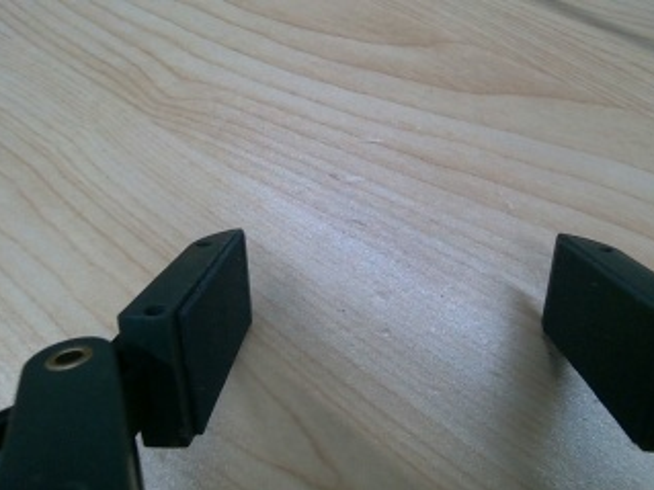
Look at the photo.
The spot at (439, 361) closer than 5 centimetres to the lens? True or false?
False
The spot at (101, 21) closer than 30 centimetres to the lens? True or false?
True
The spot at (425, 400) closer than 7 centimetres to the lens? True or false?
False
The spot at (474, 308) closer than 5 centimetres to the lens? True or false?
False
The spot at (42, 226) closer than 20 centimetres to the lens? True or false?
True
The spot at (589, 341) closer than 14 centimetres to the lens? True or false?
True
